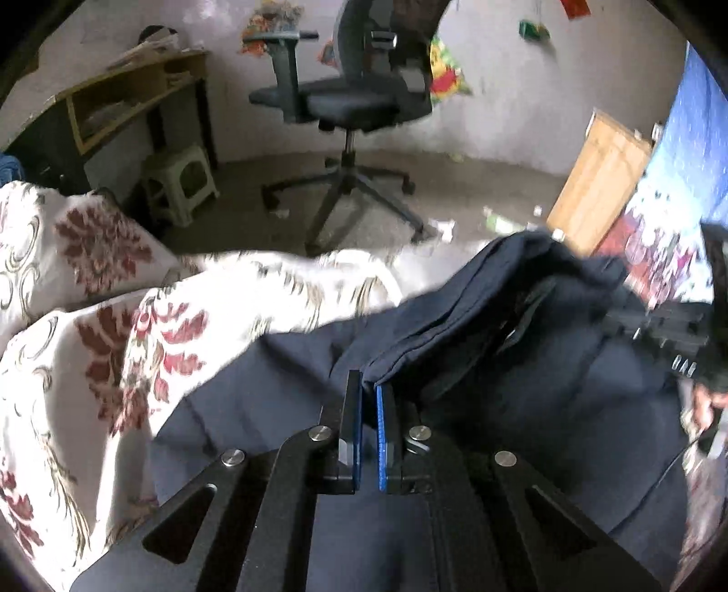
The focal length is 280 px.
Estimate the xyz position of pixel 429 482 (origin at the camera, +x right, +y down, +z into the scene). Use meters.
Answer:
(0.016, 0.045, 0.060)

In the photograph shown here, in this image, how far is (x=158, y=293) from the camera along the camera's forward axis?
0.231 metres

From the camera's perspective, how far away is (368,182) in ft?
3.044

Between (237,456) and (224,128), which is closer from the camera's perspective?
(237,456)

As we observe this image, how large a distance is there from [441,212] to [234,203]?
0.915m

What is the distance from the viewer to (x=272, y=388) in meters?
0.165

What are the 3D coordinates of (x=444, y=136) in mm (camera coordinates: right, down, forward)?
(489, -1059, 1459)

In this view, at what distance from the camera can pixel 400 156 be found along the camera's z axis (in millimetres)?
1453

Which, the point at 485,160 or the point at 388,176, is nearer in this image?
the point at 388,176

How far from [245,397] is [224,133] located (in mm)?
1588

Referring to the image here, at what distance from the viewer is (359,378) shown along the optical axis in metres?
0.110

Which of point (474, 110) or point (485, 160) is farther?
point (485, 160)

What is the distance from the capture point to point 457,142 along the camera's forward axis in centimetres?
149.6

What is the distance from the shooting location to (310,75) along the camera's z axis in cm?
104.4

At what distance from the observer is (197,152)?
907 millimetres

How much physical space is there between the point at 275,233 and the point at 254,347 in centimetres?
88.1

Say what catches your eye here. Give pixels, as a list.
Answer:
- dark navy garment [455,410]
- floral bedsheet [91,318]
